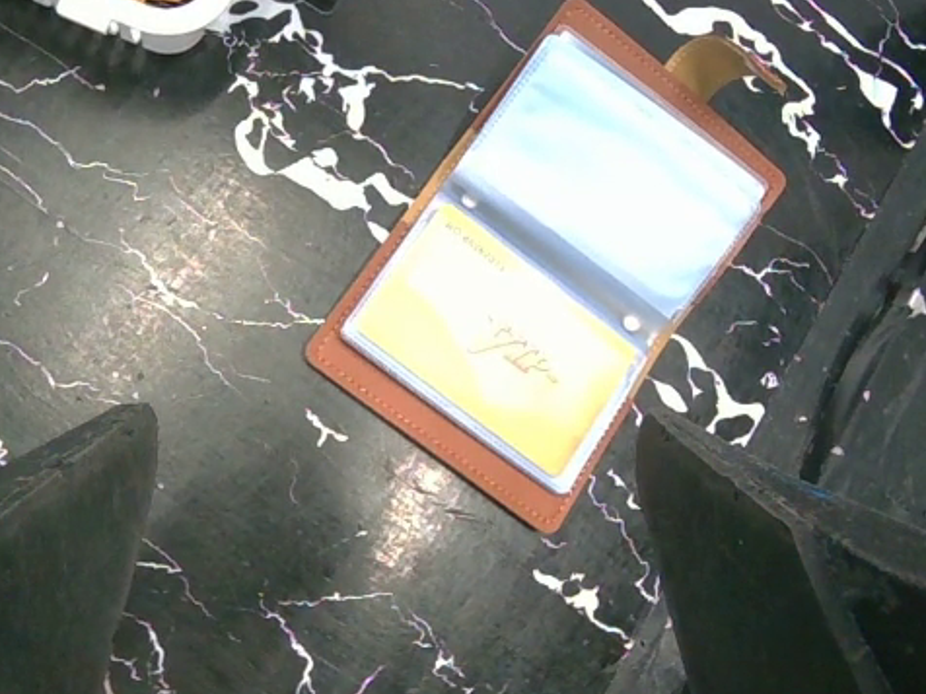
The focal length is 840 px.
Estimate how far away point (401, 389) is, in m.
0.278
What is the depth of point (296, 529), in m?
0.271
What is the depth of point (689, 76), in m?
0.318
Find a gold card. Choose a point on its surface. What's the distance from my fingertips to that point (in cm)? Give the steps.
Where the fingertips would meet: pixel (391, 427), depth ~ 14.9 cm
Gold card: pixel (508, 356), depth ~ 28.4 cm
Forward = object depth - fingertip depth = 28.4 - 14.9 = 13.5 cm
Right of the fingertips ~ 3.7 cm
Down from the fingertips ~ -0.8 cm
Distance = sqrt(forward**2 + right**2 + down**2) = sqrt(13.5**2 + 3.7**2 + (-0.8)**2) = 14.0 cm
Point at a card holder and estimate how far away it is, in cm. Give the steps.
Position in the image: (594, 201)
Opposite edges: (424, 449), (717, 40)
Apparent size = sqrt((717 - 424)**2 + (449 - 40)**2) = 503 px
Physical size ~ 18.6 cm
Depth = focal length * physical size / apparent size = 840 * 18.6 / 503 = 31.1 cm
